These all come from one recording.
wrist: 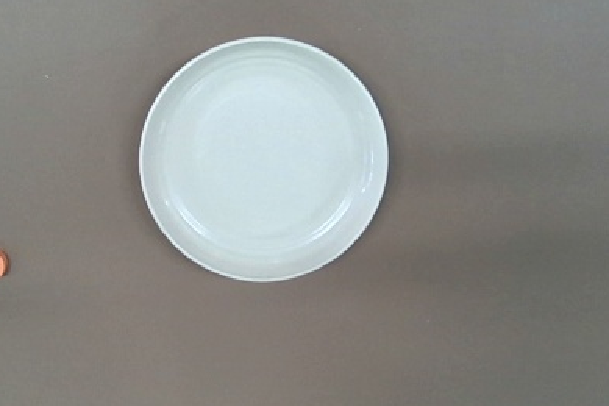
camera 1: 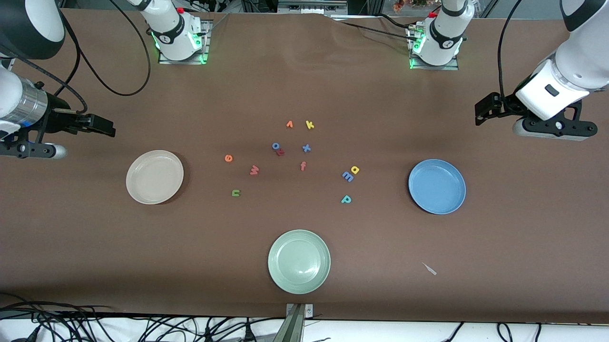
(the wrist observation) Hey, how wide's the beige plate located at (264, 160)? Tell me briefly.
It's about 199 millimetres across.
